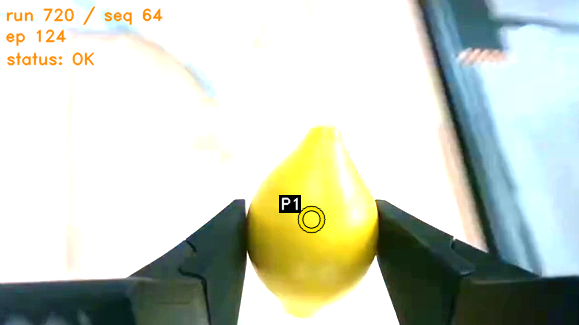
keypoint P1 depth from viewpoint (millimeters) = 84
